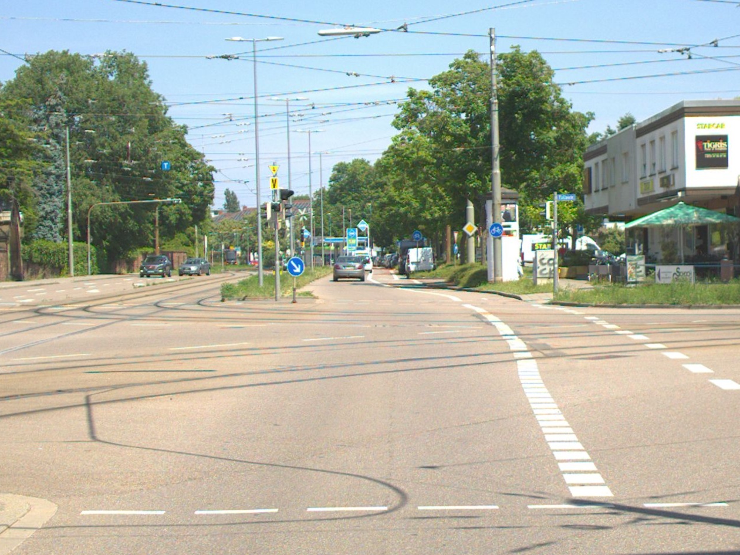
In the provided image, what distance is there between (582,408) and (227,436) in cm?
405

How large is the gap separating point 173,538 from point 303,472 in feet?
10.7

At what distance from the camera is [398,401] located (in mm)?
20247

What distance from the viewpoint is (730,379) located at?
22.9 metres

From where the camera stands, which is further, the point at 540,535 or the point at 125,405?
the point at 125,405

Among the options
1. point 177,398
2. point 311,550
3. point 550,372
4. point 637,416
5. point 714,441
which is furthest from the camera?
point 550,372

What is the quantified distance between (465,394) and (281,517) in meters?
9.84

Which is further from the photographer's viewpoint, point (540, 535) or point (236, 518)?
point (236, 518)

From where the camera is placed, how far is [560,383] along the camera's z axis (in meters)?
22.8

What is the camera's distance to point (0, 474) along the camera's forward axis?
560 inches

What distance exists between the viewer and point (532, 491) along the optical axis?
12786 mm

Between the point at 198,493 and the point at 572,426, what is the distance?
5176mm

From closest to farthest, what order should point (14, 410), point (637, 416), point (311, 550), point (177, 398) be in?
point (311, 550)
point (637, 416)
point (14, 410)
point (177, 398)

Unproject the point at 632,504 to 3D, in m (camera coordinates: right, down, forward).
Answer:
(1.58, 1.36, 12.08)

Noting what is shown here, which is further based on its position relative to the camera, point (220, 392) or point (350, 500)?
point (220, 392)

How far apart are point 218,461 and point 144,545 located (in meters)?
4.19

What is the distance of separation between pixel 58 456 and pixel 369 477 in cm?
286

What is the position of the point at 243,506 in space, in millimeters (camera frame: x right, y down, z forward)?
(-769, 1379, 12215)

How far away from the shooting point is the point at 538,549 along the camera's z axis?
10530mm

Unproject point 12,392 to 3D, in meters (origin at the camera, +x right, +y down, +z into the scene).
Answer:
(-4.01, 1.28, 22.63)

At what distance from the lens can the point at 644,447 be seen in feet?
50.5

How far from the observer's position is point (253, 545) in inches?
422

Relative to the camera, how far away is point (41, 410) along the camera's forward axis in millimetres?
19674
